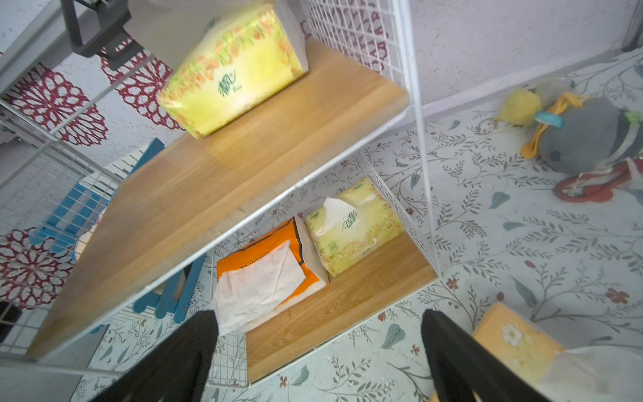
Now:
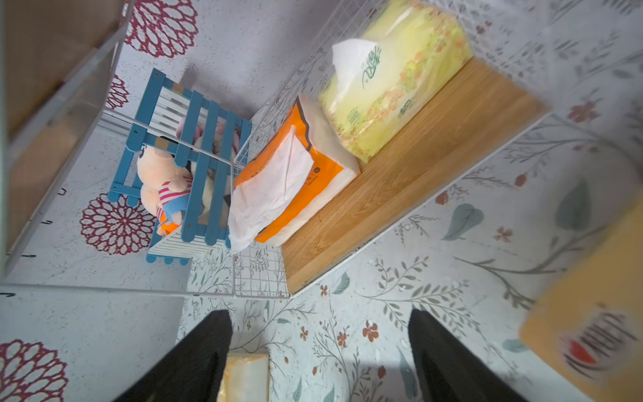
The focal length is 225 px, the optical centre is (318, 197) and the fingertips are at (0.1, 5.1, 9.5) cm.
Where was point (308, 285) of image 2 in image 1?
[268, 375]
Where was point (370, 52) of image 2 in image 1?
[350, 212]
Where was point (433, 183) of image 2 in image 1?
[378, 305]
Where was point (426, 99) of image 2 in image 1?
[377, 247]
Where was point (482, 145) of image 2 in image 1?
[406, 288]
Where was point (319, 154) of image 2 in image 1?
[307, 270]
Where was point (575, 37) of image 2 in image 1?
[449, 240]
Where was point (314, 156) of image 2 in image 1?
[304, 270]
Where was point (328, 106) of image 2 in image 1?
[315, 230]
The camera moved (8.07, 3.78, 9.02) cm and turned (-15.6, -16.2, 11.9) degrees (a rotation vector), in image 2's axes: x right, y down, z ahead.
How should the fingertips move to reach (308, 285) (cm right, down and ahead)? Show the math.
Same point in image 1: (268, 375)
Lens distortion: small
With the camera's turn undone = (268, 375) rotated by (15.6, 16.2, -11.9) degrees = (361, 291)
Disparity in x = 361 - 308 = 53 px
Pixels from centre = 361 - 318 = 43 px
Depth = (focal length * move right - pixels from centre * move ahead) / disparity = (225 * 8.07 - 43 * 9.02) / 53 = (1815.75 - 387.86) / 53 = 1427.89 / 53 = 26.9 cm
Right of the camera ~ -1.3 cm
Down from the camera ~ 9.9 cm
From the fingertips = (right, down, depth) - fingertips = (-1.3, 9.9, 26.9) - (0.1, 5.1, 9.5) = (-1.4, 4.8, 17.4) cm
Between the fingers? no
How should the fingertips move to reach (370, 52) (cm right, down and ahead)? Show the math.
Same point in image 1: (350, 212)
Lens distortion: small, but non-square pixels can throw off triangulation
Estimated depth ~ 20.1 cm
Right of the camera ~ 4.7 cm
Down from the camera ~ -12.1 cm
From the fingertips = (right, down, depth) - fingertips = (4.7, -12.1, 20.1) - (0.1, 5.1, 9.5) = (4.6, -17.2, 10.6) cm
Between the fingers? no
